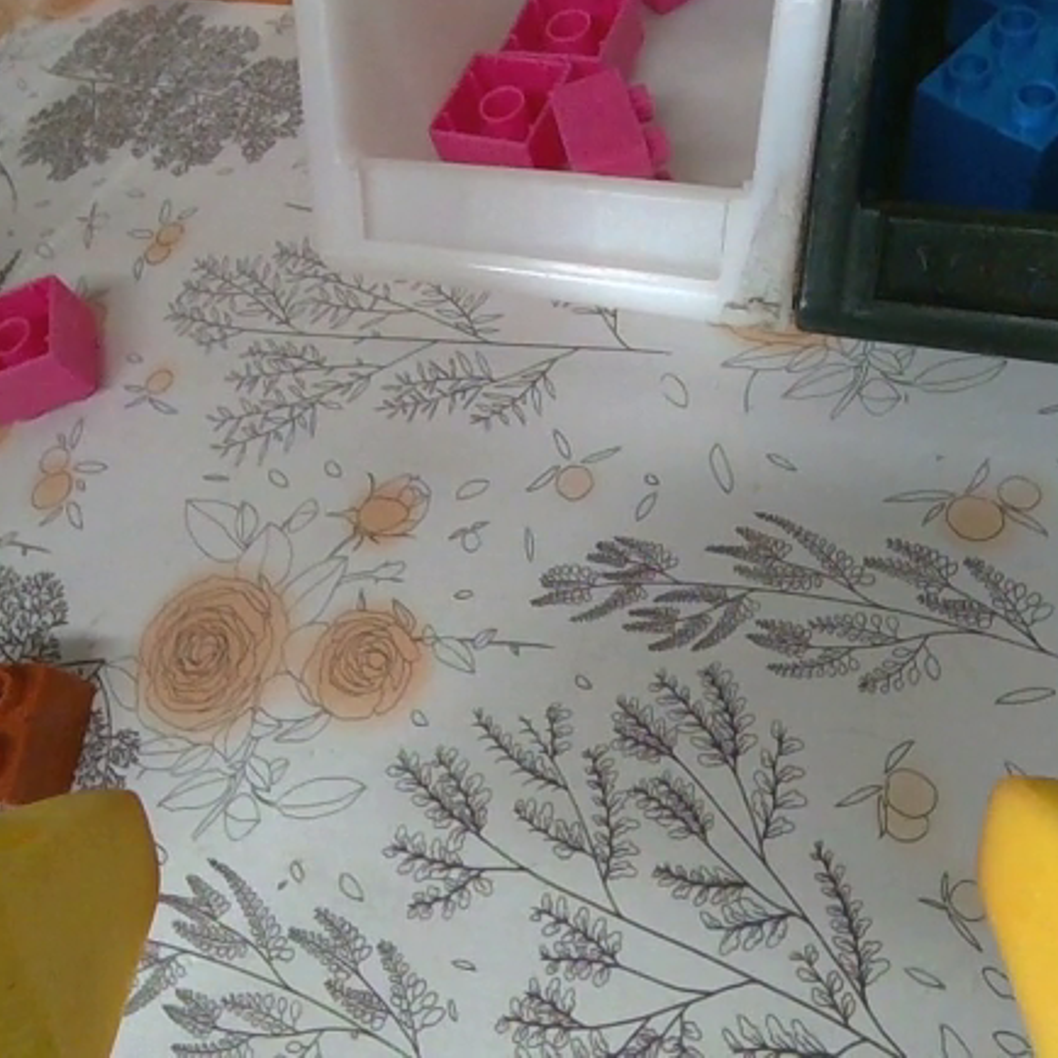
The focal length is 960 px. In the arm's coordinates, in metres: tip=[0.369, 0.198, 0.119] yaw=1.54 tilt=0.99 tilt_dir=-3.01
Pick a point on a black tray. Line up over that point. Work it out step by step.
Black tray: pixel (1037, 279)
Going straight down, the gripper lands at: (695, 928)
Offset right in the image ≈ 0.081 m
Offset up in the image ≈ 0.108 m
Image right, in the arm's axes = (cos(yaw), sin(yaw)) = (cos(1.54), sin(1.54)) = (0.031, 1.000)
Image up, in the arm's axes = (-sin(yaw), cos(yaw)) = (-1.000, 0.031)
Move = offset right × image right + offset up × image up = 0.081 × (0.031, 1.000) + 0.108 × (-1.000, 0.031) = (-0.105, 0.084) m
Target = tip + move = (0.369, 0.198) + (-0.105, 0.084) = (0.264, 0.282) m
Length of the move = √((-0.105)² + 0.084²) = 0.134 m
Lined up before moving (within 0.02 m)? 0.134 ≥ 0.02, so no
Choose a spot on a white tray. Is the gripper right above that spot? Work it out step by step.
White tray: pixel (549, 218)
Going straight down, the gripper lands at: (695, 928)
Offset right in the image ≈ -0.015 m
Offset up in the image ≈ 0.144 m
Image right, in the arm's axes = (cos(yaw), sin(yaw)) = (cos(1.54), sin(1.54)) = (0.031, 1.000)
Image up, in the arm's axes = (-sin(yaw), cos(yaw)) = (-1.000, 0.031)
Move = offset right × image right + offset up × image up = -0.015 × (0.031, 1.000) + 0.144 × (-1.000, 0.031) = (-0.144, -0.011) m
Target = tip + move = (0.369, 0.198) + (-0.144, -0.011) = (0.225, 0.187) m
Length of the move = √((-0.144)² + (-0.011)²) = 0.144 m
Lined up (within 0.02 m)? 0.144 ≥ 0.02, so no
